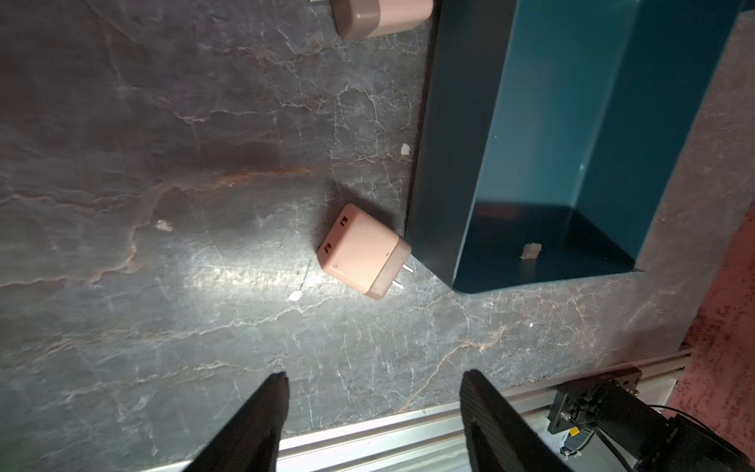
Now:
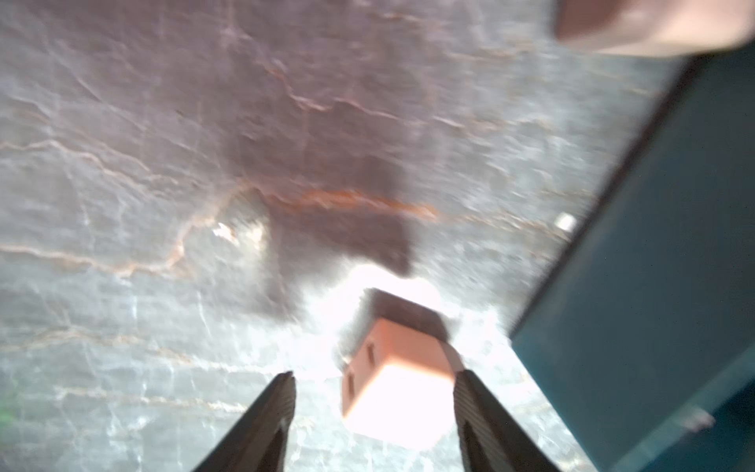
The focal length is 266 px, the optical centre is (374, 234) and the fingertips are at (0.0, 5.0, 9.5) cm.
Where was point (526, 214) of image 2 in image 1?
[375, 151]
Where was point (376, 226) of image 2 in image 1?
[272, 189]
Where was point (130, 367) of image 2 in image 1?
[120, 355]
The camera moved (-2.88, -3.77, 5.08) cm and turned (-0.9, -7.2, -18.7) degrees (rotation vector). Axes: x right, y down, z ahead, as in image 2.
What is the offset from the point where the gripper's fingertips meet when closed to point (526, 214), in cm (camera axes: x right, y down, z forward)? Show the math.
In image 1: (375, 151)
Lens distortion: small
Corrected for the turn = (375, 151) rotated by (0.9, 7.2, 18.7) degrees = (436, 155)
Shift in x = 436 − 526 = -90 px
Pixels from centre = 436 − 374 = 62 px
Depth = (focal length × move right − pixels from centre × move ahead) ÷ shift = (266 × (-2.88) − 62 × 5.08) ÷ (-90) = (-766.08 − 314.96) ÷ (-90) = -1081.04 ÷ (-90) = 12.0 cm
Right of the camera = (x − centre x) × depth ÷ focal length = (526 − 374) × 12.0 ÷ 266 = 6.9 cm
Down from the camera = (y − centre y) × depth ÷ focal length = (214 − 234) × 12.0 ÷ 266 = -0.9 cm
Offset = (right, down, depth) − fingertips = (6.9, -0.9, 12.0) − (0.0, 5.0, 9.5) = (6.9, -5.9, 2.5) cm
Would closing now pinch that exact spot? no
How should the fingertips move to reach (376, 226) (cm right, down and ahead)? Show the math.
In image 1: (272, 189)
Lens distortion: small
Corrected for the turn = (272, 189) rotated by (0.9, 7.2, 18.7) degrees = (327, 162)
Shift in y = 162 − 226 = -64 px
Pixels from centre = 162 − 234 = -72 px
Depth = (focal length × move down − pixels from centre × move ahead) ÷ shift = (266 × (-3.77) − (-72) × 5.08) ÷ (-64) = (-1002.82 − (-365.76)) ÷ (-64) = -637.06 ÷ (-64) = 10.0 cm
Right of the camera = (x − centre x) × depth ÷ focal length = (376 − 374) × 10.0 ÷ 266 = 0.1 cm
Down from the camera = (y − centre y) × depth ÷ focal length = (226 − 234) × 10.0 ÷ 266 = -0.3 cm
Offset = (right, down, depth) − fingertips = (0.1, -0.3, 10.0) − (0.0, 5.0, 9.5) = (0.1, -5.3, 0.5) cm
Would closing now pinch that exact spot? no
